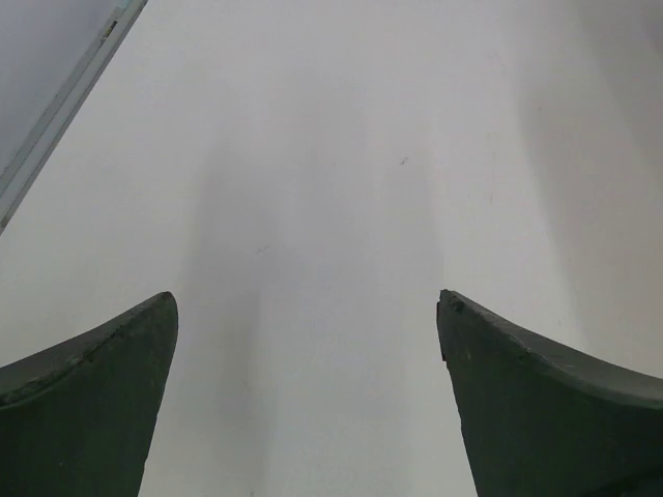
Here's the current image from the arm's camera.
Tell me the distance from the camera to the surface at (298, 258). Answer in mm. Return JSON.
Answer: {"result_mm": 259}
Which one's further back, the surface at (230, 112) or the surface at (634, 256)? Return JSON.
Answer: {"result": "surface at (230, 112)"}
Can you measure the surface at (202, 478) to the surface at (298, 258) (mm)? Return JSON.
Answer: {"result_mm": 123}
